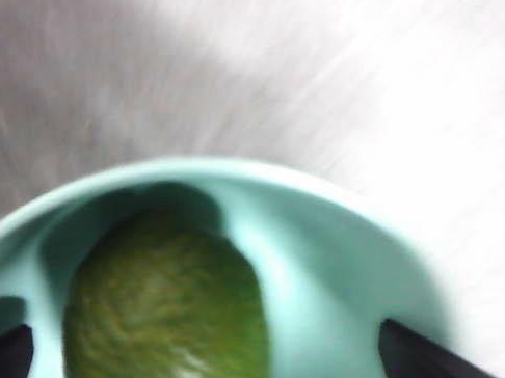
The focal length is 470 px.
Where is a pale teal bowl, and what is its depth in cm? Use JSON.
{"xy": [325, 285], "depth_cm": 14.6}
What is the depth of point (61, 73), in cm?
13.9
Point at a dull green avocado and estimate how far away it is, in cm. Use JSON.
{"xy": [167, 357], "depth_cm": 10.5}
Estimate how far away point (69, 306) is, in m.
0.116
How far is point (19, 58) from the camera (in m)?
0.136
